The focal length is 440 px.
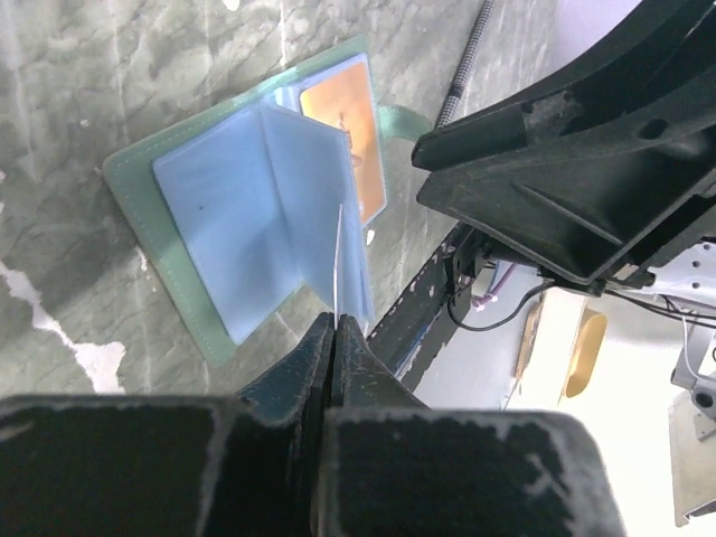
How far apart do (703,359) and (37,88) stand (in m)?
0.908

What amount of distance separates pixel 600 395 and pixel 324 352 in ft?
3.506

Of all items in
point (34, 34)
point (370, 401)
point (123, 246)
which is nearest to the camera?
point (370, 401)

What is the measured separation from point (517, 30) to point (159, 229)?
0.417m

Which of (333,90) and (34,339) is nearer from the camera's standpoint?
(34,339)

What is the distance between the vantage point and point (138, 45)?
0.145 m

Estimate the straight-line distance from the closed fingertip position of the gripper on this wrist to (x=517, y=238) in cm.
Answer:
8.0

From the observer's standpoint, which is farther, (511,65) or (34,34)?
(511,65)

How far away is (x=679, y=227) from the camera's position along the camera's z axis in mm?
167

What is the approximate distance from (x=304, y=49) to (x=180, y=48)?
6.7 centimetres

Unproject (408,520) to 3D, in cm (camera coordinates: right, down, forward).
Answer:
(0.3, 1.6, 2.9)

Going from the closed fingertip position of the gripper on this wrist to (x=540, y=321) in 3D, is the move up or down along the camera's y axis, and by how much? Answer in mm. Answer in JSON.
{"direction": "down", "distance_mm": 83}

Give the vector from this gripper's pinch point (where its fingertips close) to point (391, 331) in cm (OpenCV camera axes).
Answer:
(2.6, 3.0, 20.2)

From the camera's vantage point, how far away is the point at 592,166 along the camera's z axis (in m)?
0.159

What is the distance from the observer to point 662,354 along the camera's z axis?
926mm

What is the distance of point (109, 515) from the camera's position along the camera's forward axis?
2.9cm

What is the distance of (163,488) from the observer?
3.0cm

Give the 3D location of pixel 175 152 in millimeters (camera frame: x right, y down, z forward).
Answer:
(-66, -43, 158)

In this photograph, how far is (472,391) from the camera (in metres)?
0.618

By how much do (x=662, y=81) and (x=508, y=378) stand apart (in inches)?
28.57

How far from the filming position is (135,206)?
15.2cm

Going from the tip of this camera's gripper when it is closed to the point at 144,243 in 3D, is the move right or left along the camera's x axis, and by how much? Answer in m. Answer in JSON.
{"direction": "left", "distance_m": 0.079}

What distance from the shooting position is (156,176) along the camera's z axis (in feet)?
0.504

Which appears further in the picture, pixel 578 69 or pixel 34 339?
pixel 578 69

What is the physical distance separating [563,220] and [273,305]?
141 mm

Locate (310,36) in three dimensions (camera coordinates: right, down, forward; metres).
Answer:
(-0.022, -0.112, 0.207)

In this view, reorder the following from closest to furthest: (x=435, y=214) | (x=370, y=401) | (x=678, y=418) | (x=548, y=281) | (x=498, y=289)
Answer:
(x=370, y=401) → (x=435, y=214) → (x=548, y=281) → (x=498, y=289) → (x=678, y=418)
